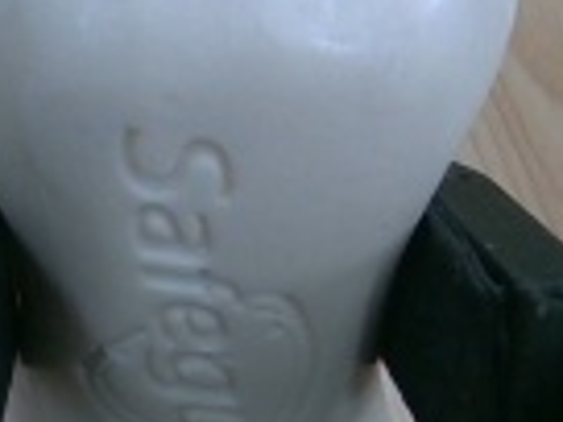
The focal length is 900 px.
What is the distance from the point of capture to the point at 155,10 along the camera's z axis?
6.5 centimetres

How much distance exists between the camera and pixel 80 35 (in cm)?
6.6

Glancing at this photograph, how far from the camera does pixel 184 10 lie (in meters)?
0.065

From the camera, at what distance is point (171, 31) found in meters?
0.066

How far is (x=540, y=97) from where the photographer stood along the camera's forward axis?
8.11 inches

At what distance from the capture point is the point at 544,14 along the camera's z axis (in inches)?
8.08
